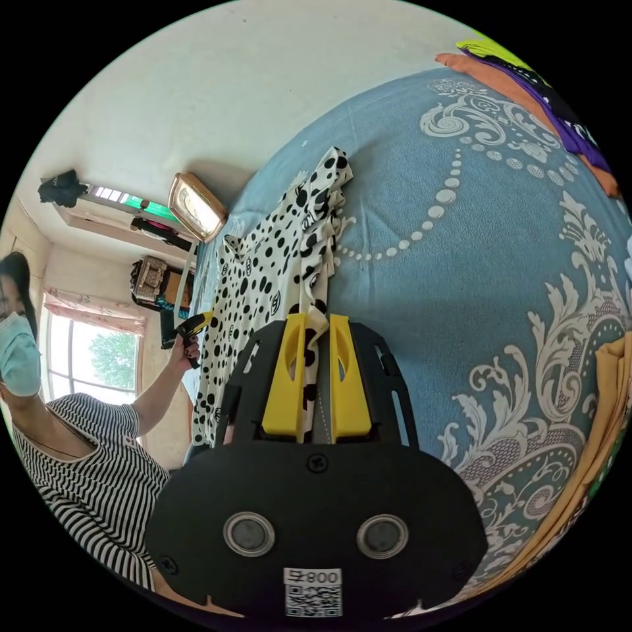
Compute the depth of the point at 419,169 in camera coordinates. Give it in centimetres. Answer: Roughly 15.2 centimetres.
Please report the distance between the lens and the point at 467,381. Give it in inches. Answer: Approximately 4.1 inches.
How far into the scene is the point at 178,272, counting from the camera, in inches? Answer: It's about 85.4 inches away.
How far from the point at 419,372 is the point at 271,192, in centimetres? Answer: Somewhere around 53.0 centimetres.
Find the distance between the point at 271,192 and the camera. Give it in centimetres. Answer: Maybe 42.2 centimetres.
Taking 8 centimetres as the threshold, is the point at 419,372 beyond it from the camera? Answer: yes
